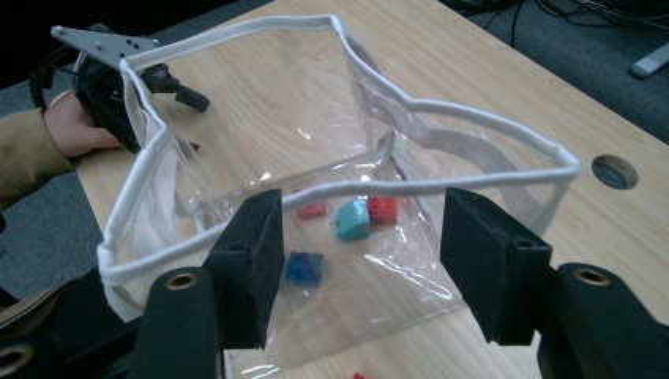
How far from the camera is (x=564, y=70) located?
4.501 ft

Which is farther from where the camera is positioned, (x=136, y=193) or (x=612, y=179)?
(x=612, y=179)

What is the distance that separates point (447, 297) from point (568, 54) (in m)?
1.543

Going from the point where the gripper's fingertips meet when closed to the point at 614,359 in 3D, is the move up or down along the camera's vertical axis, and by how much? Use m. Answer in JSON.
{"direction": "down", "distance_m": 0.017}

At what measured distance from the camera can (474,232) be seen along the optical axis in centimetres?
8.3

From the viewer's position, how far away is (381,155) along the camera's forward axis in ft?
1.371

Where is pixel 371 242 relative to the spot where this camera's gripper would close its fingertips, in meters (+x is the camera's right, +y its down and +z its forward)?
(0.031, 0.049, 0.249)

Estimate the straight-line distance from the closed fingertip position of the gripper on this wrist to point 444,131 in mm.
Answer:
145

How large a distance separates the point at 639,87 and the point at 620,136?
1.256 m

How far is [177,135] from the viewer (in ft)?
1.457

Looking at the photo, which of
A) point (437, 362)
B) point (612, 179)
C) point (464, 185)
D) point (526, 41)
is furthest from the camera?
point (526, 41)

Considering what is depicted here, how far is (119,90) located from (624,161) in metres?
0.582

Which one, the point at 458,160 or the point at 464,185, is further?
the point at 458,160

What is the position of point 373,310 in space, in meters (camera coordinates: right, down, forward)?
(0.038, 0.115, 0.327)

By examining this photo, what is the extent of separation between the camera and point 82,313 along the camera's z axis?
1.316ft

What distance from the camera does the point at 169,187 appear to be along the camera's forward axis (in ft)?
0.863

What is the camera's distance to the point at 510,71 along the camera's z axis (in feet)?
1.591

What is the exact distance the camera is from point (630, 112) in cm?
125.3

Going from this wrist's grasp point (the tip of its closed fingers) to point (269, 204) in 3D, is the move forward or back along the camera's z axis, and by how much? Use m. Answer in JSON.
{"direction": "back", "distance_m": 0.022}

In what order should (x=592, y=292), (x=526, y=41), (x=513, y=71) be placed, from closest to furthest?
(x=592, y=292) → (x=513, y=71) → (x=526, y=41)

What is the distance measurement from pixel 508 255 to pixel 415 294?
0.281 meters

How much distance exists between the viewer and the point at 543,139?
0.575ft

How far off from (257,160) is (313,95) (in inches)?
4.93

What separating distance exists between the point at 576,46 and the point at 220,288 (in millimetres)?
1840

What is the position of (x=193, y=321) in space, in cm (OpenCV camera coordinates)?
(-2.3, 2.1, 5.5)

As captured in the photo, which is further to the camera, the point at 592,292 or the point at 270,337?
the point at 270,337

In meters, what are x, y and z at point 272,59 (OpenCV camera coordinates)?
(-0.092, -0.195, 0.512)
